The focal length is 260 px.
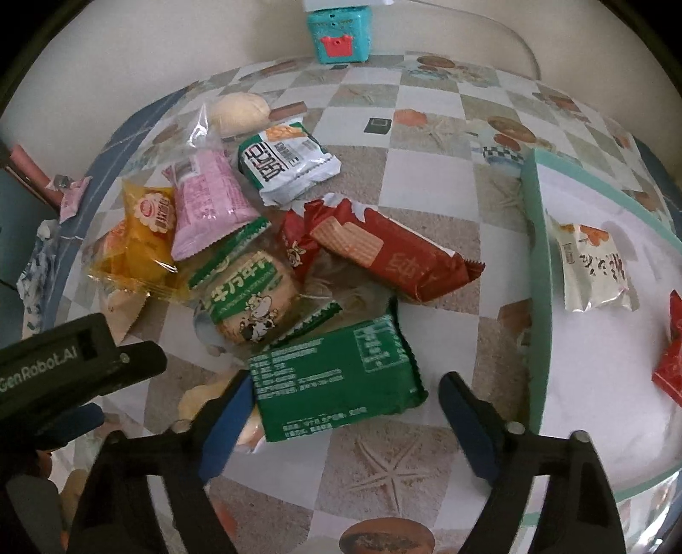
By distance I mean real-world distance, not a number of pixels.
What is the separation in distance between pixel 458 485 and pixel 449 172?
0.194 meters

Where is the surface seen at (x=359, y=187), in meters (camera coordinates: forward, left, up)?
(0.161, -0.009, 0.074)

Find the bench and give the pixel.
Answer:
[426,179]

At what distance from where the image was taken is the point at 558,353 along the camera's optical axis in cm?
11.0

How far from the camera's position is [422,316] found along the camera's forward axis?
0.131 metres

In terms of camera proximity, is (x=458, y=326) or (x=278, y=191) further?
(x=278, y=191)

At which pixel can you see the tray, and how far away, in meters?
(538,298), 0.118 meters

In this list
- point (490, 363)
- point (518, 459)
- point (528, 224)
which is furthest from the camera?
point (528, 224)

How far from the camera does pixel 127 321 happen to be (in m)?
0.139

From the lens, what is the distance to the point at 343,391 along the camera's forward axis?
101mm

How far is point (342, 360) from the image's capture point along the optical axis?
105 millimetres

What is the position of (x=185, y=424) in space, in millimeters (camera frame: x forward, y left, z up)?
(66, 51, -40)

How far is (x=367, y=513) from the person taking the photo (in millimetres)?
101

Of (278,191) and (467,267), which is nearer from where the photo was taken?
(467,267)

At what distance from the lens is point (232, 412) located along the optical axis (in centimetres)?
8.3

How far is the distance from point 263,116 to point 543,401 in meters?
0.288

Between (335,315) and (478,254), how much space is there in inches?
3.52

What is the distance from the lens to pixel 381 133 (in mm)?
178

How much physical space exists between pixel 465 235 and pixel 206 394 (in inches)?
6.40

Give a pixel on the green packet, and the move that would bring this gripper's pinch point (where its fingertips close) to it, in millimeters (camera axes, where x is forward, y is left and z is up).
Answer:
(336, 379), offset (-26, 5, 5)
